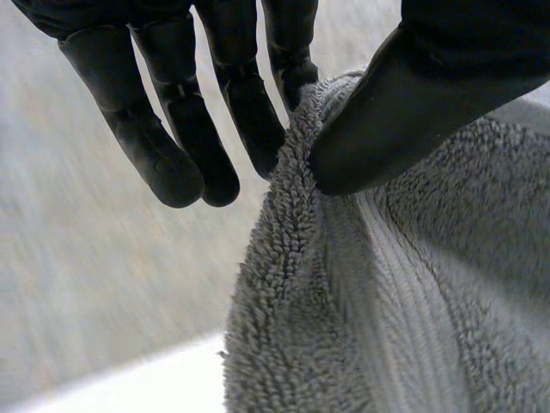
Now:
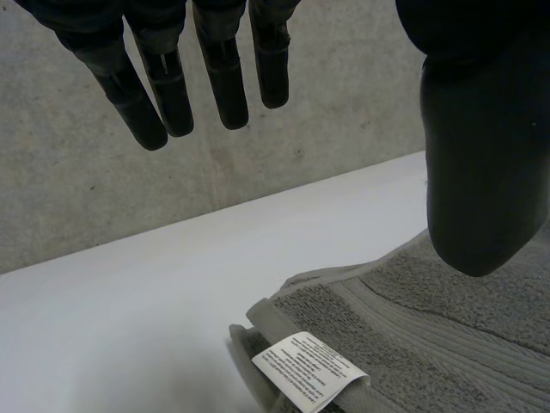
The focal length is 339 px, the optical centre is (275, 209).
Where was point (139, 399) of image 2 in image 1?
out of view
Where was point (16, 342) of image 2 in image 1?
out of view
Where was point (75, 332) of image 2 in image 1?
out of view
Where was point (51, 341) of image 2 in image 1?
out of view
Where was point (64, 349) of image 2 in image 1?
out of view
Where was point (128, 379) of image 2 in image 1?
out of view
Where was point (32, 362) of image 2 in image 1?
out of view
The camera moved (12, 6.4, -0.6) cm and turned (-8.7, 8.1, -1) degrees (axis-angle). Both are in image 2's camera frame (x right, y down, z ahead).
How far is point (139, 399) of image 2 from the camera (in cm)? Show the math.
Same point in image 1: out of view, so can't triangulate
Depth ≈ 26.7 cm
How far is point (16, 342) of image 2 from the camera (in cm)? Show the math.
Same point in image 1: out of view, so can't triangulate
Depth ≈ 36.1 cm
